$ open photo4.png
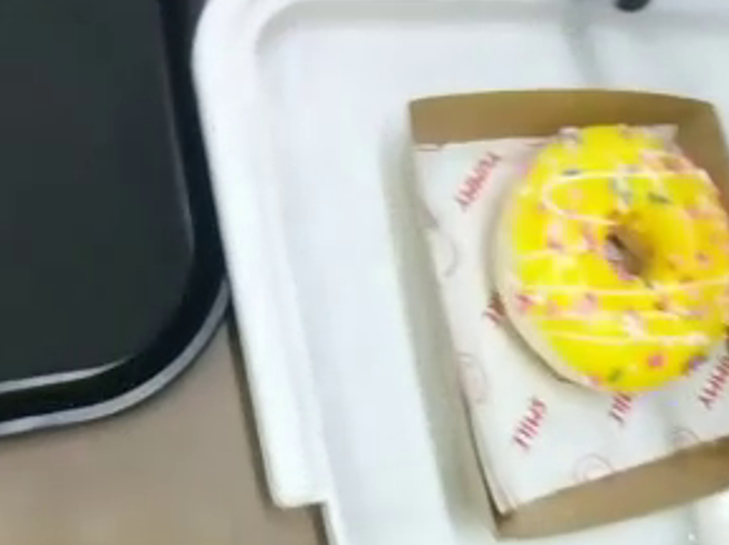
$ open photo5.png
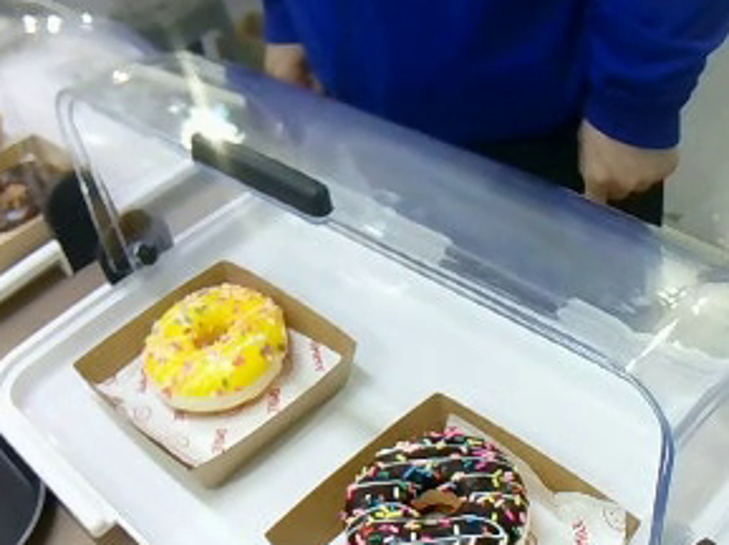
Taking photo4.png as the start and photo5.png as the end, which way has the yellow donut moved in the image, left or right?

left

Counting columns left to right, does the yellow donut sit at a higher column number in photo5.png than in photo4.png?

no

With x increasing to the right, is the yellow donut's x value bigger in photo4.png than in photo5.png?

yes

